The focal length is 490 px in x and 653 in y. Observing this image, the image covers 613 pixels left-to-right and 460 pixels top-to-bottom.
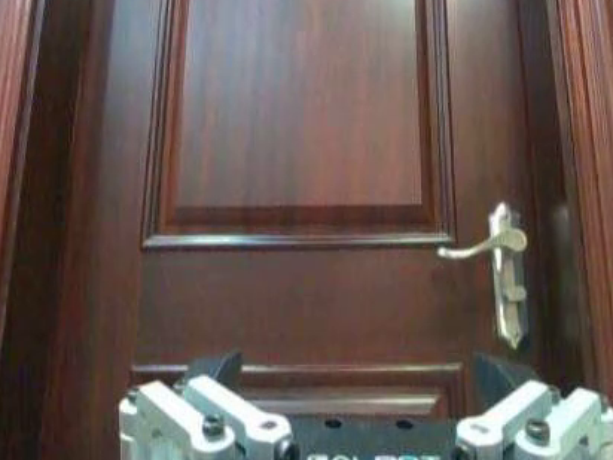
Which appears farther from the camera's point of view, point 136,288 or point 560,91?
point 136,288

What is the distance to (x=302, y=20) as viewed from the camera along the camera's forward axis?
0.754 m

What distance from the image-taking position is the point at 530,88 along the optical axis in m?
0.689

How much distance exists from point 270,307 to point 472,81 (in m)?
0.396

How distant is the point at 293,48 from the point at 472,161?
0.991ft

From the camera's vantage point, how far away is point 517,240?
2.032 ft

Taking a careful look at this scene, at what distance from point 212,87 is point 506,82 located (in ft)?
1.479

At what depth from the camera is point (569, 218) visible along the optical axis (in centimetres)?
58.9

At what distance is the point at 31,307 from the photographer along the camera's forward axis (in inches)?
25.17

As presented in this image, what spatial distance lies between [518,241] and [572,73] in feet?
0.583

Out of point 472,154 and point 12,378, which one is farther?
point 472,154

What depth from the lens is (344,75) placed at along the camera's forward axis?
73.3 cm

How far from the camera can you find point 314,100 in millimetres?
728

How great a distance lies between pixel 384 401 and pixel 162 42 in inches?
20.60

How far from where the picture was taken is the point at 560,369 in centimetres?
60.8

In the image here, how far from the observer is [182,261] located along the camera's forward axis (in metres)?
0.694

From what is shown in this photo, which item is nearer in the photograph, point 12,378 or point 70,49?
point 12,378

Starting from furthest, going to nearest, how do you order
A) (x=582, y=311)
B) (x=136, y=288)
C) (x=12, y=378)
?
1. (x=136, y=288)
2. (x=12, y=378)
3. (x=582, y=311)

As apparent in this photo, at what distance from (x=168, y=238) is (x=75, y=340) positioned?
6.34 inches

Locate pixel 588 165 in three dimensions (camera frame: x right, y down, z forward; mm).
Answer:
(349, -59, 571)

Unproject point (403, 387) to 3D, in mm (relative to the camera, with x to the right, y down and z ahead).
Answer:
(132, 159, 649)

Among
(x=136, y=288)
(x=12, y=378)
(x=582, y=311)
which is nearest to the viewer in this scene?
(x=582, y=311)

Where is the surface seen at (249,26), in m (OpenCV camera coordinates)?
(-0.089, -0.242, 0.756)
